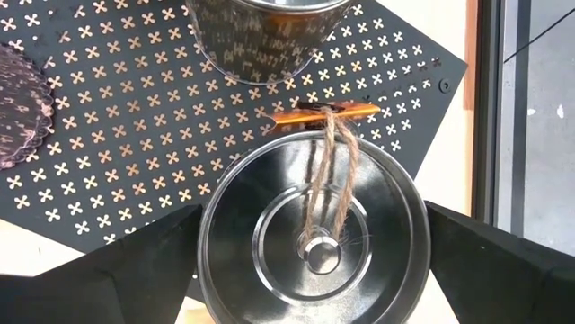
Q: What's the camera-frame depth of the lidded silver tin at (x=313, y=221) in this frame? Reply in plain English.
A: The depth is 9.7 centimetres.
